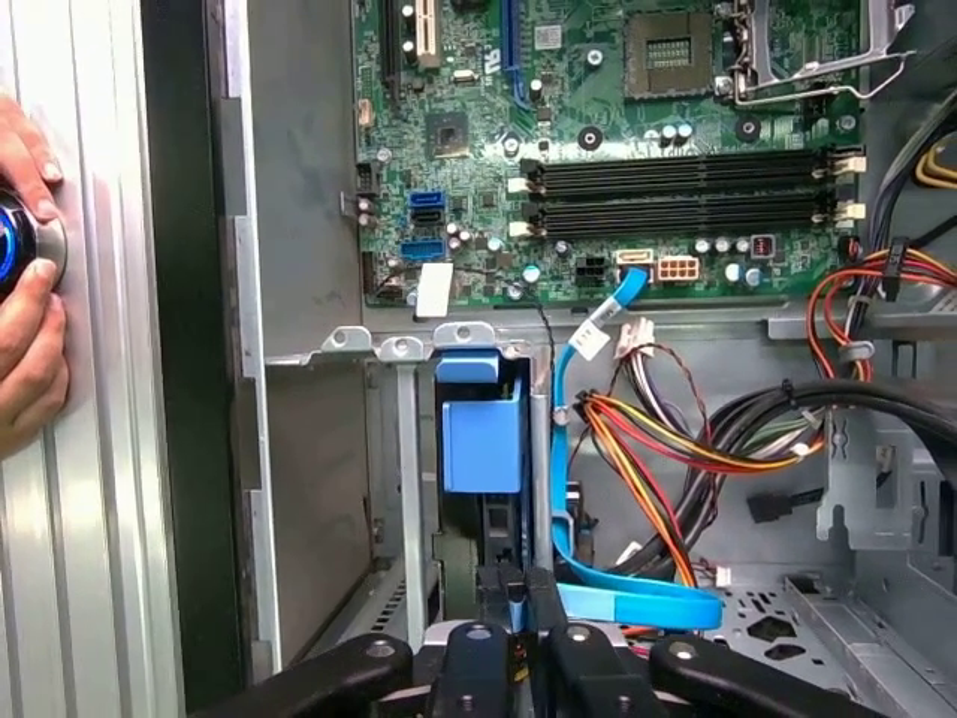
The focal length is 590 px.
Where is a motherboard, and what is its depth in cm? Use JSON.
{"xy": [554, 145], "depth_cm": 29.3}
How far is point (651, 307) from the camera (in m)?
0.299
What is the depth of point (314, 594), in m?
0.238
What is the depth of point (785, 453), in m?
0.244
